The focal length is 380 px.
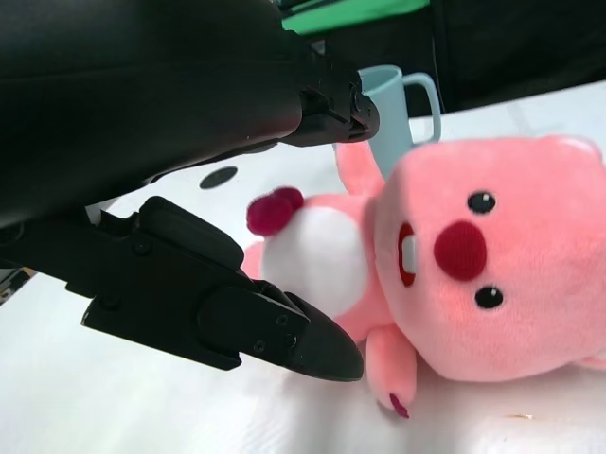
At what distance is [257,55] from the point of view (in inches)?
3.14

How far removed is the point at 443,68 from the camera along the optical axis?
2.554 feet

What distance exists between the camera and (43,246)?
0.074m

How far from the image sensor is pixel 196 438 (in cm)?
21.3

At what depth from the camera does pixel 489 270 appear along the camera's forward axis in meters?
0.138

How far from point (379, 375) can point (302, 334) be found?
0.289 feet

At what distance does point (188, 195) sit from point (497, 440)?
1.473 ft

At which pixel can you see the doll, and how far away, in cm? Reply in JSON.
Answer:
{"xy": [473, 256], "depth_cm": 13.9}

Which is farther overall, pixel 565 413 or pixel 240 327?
pixel 565 413

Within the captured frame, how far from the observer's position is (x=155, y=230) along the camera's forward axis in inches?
3.63

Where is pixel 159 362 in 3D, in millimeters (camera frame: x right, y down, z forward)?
(-108, 98, 270)

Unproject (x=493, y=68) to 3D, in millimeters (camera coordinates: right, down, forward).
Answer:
(358, -307, 718)

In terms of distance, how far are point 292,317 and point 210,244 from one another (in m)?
0.031

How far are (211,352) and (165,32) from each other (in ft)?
0.238

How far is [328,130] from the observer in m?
0.127

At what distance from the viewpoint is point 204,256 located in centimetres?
10.0

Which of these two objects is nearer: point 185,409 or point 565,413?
point 565,413

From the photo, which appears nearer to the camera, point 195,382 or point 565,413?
point 565,413
